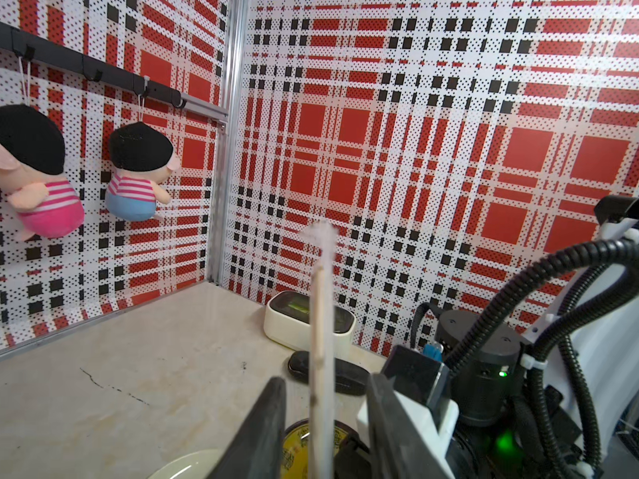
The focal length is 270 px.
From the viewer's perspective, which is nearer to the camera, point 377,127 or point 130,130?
point 130,130

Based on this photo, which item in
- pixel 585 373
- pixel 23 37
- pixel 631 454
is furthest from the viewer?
pixel 631 454

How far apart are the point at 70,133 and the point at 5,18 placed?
149 millimetres

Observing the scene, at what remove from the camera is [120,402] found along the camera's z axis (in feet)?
1.31

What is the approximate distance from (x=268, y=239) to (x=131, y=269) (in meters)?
0.33

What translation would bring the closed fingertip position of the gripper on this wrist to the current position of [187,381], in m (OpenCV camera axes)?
(-0.221, 0.172, 0.360)

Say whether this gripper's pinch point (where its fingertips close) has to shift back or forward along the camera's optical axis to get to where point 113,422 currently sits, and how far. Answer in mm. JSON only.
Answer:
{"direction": "forward", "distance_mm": 278}

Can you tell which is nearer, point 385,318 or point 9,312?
point 9,312

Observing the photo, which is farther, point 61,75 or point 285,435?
point 61,75

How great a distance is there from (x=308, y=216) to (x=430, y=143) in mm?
337

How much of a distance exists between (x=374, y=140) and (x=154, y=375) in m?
0.61

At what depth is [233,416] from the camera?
412 millimetres

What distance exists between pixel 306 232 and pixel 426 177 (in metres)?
0.32

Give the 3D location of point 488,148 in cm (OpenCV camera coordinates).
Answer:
(34.8, -17.6, 54.5)

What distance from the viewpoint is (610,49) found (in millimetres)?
455

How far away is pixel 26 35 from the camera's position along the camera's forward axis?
0.37 m

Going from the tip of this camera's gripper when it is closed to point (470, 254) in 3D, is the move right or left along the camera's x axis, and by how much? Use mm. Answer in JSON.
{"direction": "right", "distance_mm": 331}

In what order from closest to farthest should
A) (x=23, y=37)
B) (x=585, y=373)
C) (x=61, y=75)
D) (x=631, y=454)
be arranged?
(x=585, y=373) → (x=23, y=37) → (x=61, y=75) → (x=631, y=454)

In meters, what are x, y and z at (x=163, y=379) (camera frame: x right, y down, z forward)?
(-0.257, 0.215, 0.452)

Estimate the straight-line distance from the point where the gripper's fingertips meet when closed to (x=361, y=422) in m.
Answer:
0.06

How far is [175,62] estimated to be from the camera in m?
0.59

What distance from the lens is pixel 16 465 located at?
31.1 cm

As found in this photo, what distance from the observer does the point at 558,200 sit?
0.51 meters

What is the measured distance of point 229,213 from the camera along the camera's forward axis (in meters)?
0.82

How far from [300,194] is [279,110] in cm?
21.4

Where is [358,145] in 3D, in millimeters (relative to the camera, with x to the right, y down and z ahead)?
(95, -213, 645)

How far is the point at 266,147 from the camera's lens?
2.427ft
